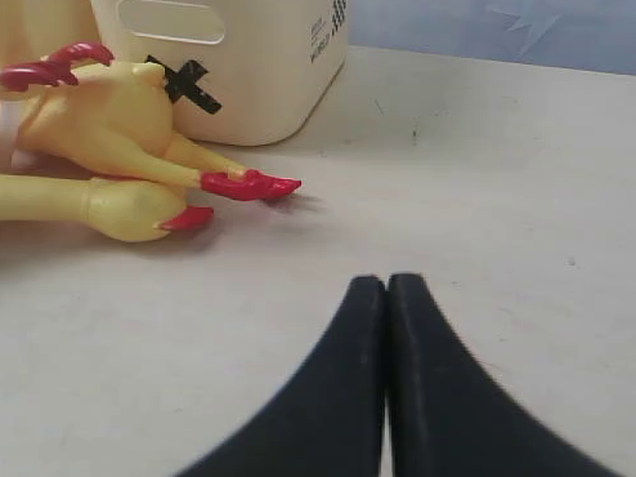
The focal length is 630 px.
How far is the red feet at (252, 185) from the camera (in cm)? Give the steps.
Physical size ≈ 6.9 cm
Edges: (201, 185), (299, 185)
Apparent size = 299 − 201 = 98 px
Distance from the camera = focal length × physical size / apparent size = 630 × 6.9 / 98 = 44.4 cm
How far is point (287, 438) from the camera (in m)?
0.07
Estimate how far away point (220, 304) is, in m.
0.37
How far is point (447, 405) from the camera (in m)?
0.07
